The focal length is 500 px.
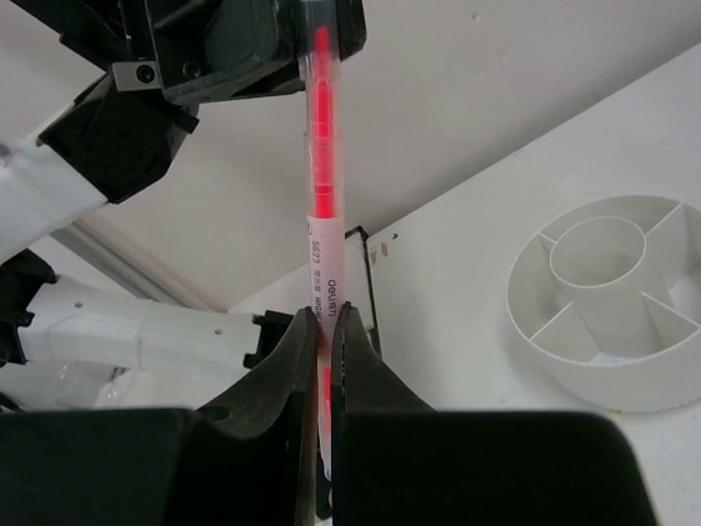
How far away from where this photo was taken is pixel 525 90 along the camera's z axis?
2.037ft

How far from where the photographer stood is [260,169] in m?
0.67

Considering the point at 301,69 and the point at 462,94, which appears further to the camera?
the point at 462,94

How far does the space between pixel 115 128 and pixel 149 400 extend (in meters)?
0.65

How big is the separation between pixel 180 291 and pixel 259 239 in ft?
0.52

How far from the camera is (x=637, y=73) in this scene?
2.014 ft

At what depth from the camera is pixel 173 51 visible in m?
0.16

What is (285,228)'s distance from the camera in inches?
28.77

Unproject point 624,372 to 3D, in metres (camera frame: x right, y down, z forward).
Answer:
(0.169, 0.068, 0.304)

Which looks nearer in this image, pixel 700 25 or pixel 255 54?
pixel 255 54

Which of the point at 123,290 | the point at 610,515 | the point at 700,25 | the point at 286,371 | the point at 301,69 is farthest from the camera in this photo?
the point at 123,290

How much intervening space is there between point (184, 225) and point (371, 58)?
35.1 cm

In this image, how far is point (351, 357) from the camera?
0.10 m

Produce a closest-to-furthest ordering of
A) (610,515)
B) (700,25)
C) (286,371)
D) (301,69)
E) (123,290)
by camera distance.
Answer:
(610,515)
(286,371)
(301,69)
(700,25)
(123,290)

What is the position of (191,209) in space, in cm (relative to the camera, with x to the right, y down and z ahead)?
(-22.4, -7.6, 69.5)

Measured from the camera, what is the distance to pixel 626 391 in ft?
1.06

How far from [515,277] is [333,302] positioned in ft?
0.97

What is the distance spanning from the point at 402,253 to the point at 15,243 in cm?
43.9

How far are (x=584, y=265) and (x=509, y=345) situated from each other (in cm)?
13.7

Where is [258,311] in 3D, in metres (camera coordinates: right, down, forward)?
(-0.144, 0.076, 0.772)

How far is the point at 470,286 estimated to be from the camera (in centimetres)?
54.5

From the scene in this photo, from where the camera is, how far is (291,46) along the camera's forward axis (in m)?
0.11

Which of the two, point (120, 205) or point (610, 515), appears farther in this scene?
point (120, 205)
